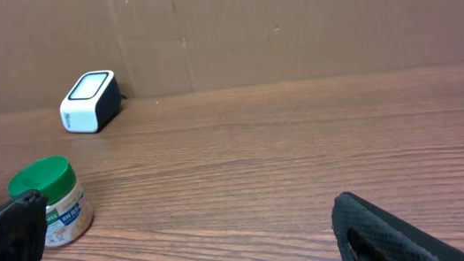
(1) Would the jar appear on the left or right if this photo were shown unmirrored?
Solution: Left.
(2) If you had to point to where the jar is, would you point right or left of centre?
Solution: Left.
